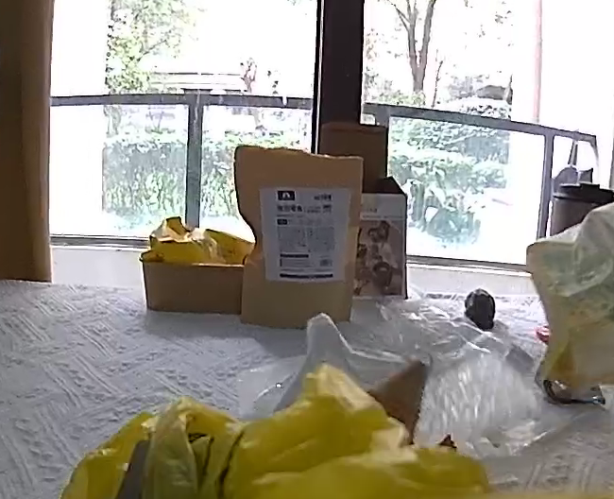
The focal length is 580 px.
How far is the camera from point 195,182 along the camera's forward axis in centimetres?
240.6

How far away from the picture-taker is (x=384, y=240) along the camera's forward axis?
690 millimetres

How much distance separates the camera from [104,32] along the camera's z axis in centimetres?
231.6

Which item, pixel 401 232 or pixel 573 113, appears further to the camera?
pixel 573 113

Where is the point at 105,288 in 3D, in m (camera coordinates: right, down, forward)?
(-0.258, 0.048, 0.713)

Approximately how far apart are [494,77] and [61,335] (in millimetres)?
2344

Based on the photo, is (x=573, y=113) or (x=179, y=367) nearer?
(x=179, y=367)

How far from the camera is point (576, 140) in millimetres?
2378

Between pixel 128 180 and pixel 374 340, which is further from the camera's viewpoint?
pixel 128 180

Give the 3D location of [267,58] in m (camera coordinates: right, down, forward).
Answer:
(-0.152, -0.813, 2.369)

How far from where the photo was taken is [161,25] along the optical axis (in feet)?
7.621

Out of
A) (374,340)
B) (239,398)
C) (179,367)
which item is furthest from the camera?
(374,340)

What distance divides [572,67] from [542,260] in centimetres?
246.6

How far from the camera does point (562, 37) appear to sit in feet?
7.708

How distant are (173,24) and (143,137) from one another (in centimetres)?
51.6

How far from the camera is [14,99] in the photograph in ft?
2.343

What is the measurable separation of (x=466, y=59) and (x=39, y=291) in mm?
2218

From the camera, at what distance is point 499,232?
99.25 inches

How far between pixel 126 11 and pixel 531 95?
181.5 cm

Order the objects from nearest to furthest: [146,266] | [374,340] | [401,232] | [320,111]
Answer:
[374,340] → [146,266] → [401,232] → [320,111]

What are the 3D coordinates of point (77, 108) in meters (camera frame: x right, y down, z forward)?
(-0.983, -0.636, 2.351)

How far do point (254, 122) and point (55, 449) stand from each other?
2.165 meters

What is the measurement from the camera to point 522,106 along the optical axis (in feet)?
7.995
